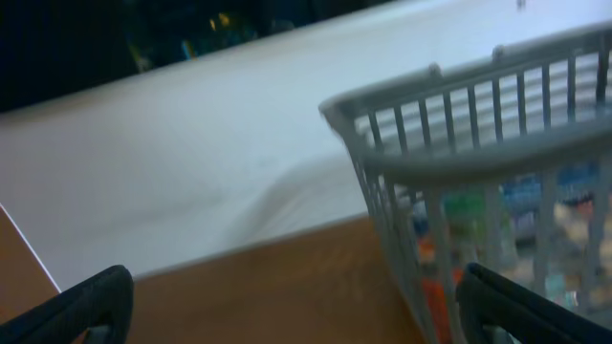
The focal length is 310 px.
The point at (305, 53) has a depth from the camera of 0.562 m.
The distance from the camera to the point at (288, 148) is 0.614 m.
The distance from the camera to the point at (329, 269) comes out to 0.515 m.
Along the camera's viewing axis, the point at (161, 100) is 0.565 m out.
